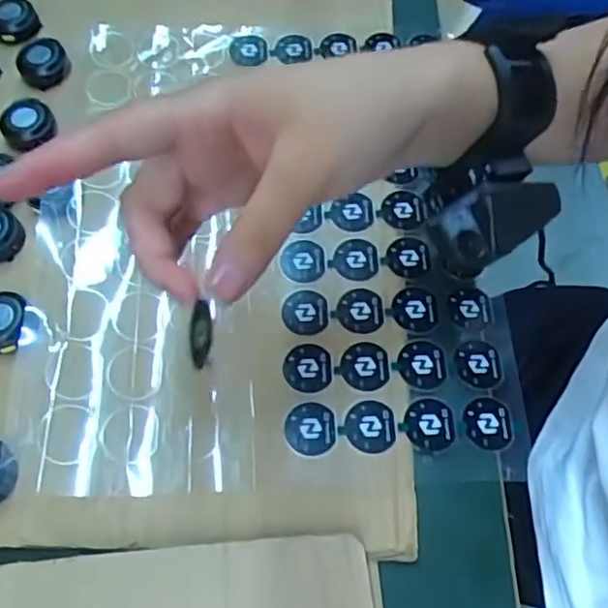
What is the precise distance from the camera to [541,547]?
1.082ft

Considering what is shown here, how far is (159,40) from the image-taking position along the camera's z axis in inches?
14.82

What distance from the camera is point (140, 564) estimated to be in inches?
9.97

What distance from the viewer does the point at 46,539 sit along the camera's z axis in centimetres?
26.8

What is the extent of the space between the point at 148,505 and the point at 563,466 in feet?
0.705

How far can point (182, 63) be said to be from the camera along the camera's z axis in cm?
37.2

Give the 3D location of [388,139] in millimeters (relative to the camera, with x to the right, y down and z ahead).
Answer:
(29, -56, 211)

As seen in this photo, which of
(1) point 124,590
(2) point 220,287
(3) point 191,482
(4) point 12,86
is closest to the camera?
(2) point 220,287

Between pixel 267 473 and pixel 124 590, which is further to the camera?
pixel 267 473

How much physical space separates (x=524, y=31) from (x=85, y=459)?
4.201ft

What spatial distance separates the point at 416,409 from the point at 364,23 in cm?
23.9

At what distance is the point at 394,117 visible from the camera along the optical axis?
8.30 inches

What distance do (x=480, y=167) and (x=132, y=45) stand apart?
0.782 feet

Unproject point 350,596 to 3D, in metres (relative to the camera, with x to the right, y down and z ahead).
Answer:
(0.019, 0.120, 0.255)

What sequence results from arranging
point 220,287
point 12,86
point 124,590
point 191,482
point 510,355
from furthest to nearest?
point 12,86 > point 510,355 > point 191,482 > point 124,590 > point 220,287

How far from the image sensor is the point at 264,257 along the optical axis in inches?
7.96

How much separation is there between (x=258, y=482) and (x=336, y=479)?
35 millimetres

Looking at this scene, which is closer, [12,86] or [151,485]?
[151,485]

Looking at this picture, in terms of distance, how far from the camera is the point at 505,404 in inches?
11.66

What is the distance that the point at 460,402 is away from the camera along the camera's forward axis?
0.964 feet

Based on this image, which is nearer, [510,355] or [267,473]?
[267,473]

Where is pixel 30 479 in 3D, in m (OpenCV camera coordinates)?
(-0.120, 0.077, 0.272)

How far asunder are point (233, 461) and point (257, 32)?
26.1cm
